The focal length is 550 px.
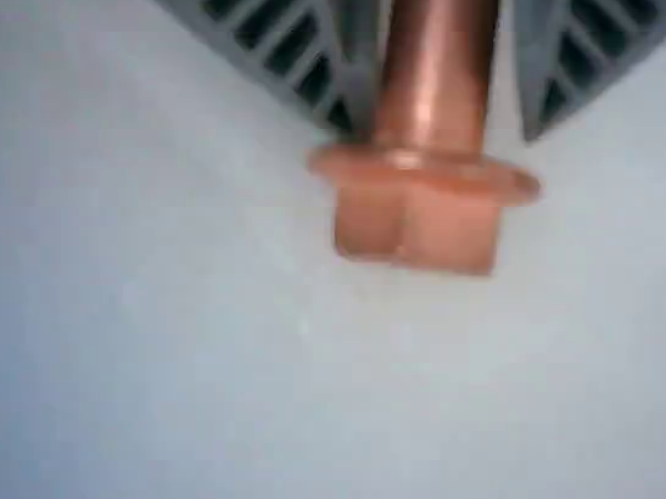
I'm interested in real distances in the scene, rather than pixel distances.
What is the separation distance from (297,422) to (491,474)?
0.050 metres

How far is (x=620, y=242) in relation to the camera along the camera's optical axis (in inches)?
4.58

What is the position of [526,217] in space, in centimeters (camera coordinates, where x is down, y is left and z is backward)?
(-0.7, -4.3, -12.2)

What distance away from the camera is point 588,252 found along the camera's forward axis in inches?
4.66

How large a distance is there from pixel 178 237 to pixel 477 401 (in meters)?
0.088

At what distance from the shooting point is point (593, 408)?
123 millimetres

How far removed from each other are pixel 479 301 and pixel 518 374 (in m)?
0.019

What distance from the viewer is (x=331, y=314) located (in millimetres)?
140

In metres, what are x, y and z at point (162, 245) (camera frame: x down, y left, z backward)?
(-0.001, 0.047, -0.153)

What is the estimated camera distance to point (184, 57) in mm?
143

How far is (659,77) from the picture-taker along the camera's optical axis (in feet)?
0.367

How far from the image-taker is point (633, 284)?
0.117 m

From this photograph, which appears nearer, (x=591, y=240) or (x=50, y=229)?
(x=591, y=240)

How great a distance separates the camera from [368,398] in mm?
139

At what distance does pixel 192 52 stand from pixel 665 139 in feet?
0.367

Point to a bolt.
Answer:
[436, 136]

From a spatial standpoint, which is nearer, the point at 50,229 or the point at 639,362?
the point at 639,362
